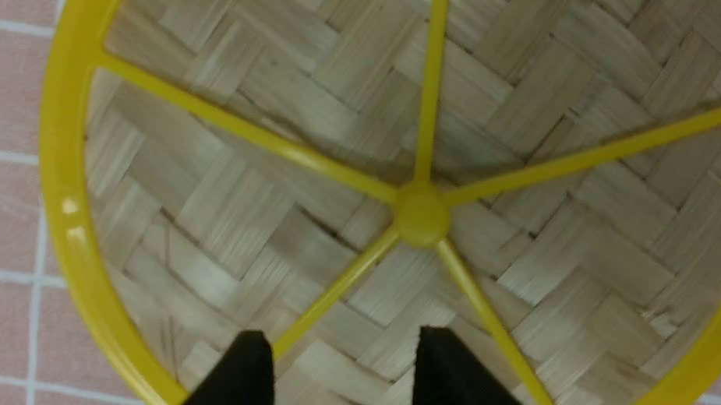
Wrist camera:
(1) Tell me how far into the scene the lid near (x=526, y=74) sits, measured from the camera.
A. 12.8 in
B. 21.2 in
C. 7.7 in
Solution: C
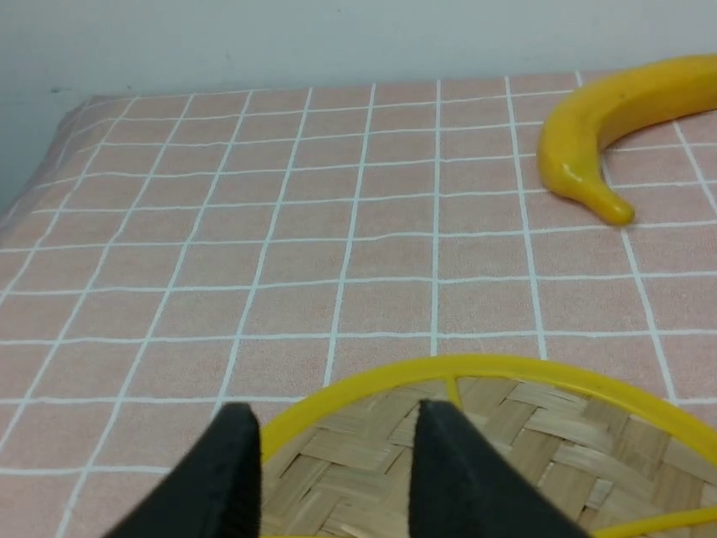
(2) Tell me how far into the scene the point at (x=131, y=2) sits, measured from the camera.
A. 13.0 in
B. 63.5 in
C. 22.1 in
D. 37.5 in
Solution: C
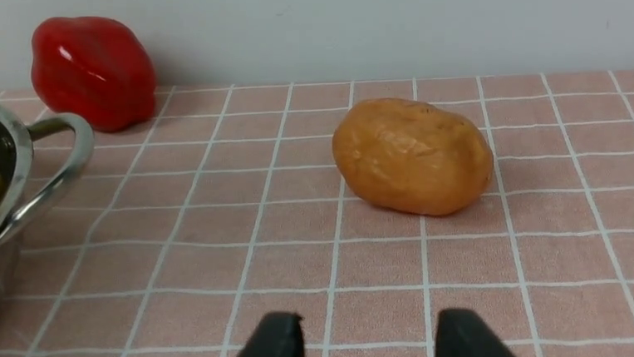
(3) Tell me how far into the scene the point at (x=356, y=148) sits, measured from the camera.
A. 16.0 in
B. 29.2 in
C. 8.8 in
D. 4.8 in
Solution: A
